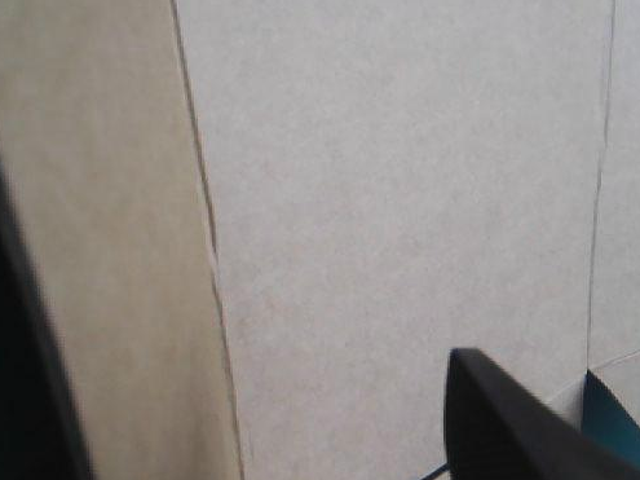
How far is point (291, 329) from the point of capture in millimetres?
186

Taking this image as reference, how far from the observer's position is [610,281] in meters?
0.29

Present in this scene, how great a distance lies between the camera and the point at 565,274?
0.882ft

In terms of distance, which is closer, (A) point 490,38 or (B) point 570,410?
(A) point 490,38

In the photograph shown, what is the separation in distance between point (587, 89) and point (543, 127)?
0.03 metres

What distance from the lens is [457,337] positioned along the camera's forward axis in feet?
0.77

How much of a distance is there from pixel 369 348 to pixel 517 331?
0.08 metres

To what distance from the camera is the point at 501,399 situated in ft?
0.32

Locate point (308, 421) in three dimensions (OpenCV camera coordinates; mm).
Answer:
(-4, 56, 200)

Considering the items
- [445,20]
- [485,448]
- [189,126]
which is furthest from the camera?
[445,20]

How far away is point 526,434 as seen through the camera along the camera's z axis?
87 mm

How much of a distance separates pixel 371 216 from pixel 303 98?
0.04 metres

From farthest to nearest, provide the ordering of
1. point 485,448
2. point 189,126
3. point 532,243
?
point 532,243 → point 189,126 → point 485,448

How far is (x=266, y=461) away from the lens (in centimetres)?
19.3

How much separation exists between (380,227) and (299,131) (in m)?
0.04

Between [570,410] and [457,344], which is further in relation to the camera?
[570,410]

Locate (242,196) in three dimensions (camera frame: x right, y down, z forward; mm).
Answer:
(-20, -11, 165)

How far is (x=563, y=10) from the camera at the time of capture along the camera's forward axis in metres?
0.23

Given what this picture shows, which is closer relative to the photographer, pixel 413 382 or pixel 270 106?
pixel 270 106

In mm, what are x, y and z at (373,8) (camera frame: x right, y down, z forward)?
(15, -64, 176)

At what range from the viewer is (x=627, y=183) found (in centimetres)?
28.0

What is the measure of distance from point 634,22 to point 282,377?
195mm

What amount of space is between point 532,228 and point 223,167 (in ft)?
0.45
